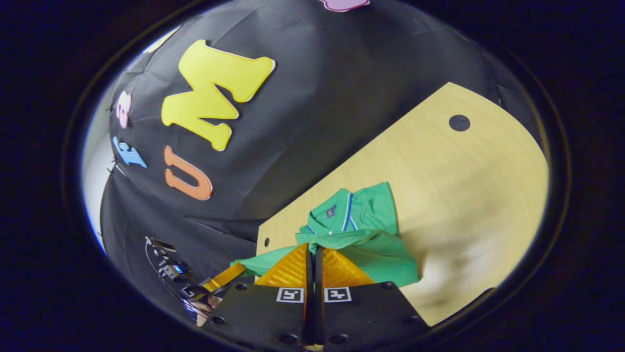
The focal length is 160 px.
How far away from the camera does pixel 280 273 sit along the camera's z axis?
86mm

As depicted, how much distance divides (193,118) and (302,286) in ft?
1.711

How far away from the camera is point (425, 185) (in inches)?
9.92

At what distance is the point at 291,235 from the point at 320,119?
0.439 meters

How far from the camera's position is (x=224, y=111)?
337 mm

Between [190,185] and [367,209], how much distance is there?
0.712m

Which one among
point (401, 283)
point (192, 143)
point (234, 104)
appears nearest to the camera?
point (401, 283)

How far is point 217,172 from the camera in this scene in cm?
50.2

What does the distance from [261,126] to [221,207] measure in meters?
0.526

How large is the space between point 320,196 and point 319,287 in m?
0.436

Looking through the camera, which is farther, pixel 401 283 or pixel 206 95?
pixel 206 95

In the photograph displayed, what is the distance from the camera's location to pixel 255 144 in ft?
1.391

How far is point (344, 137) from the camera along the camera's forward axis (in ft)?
1.392

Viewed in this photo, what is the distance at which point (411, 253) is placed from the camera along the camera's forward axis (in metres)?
0.207

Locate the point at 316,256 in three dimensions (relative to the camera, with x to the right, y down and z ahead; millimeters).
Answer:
(3, 68, 109)

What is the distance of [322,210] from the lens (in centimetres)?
45.4

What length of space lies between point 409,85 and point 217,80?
50.0cm

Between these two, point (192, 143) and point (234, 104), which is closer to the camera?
point (234, 104)

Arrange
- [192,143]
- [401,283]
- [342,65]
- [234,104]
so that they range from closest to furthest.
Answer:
[401,283] < [342,65] < [234,104] < [192,143]

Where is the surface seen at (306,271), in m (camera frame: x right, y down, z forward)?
(-0.004, 0.070, 0.090)

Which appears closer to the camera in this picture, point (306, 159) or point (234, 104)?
point (234, 104)

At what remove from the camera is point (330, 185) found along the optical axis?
49.2cm

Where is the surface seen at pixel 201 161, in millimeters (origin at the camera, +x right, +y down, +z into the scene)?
(-400, -74, 461)
